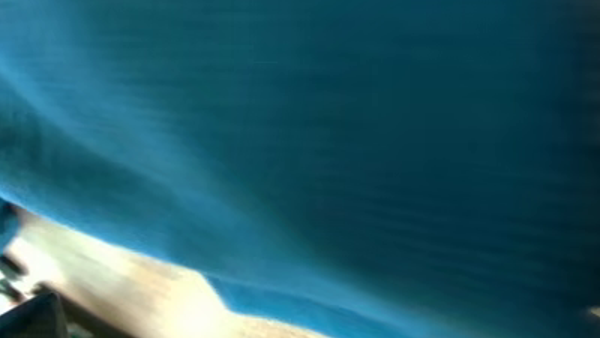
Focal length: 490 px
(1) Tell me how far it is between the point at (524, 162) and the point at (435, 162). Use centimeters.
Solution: approx. 1.5 centimeters
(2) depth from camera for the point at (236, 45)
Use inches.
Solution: approx. 3.7 inches
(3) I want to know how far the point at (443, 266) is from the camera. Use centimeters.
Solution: approx. 10.1 centimeters
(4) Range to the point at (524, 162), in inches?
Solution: approx. 3.3 inches
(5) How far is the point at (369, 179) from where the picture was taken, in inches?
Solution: approx. 3.8 inches
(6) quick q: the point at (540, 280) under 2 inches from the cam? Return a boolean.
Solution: false
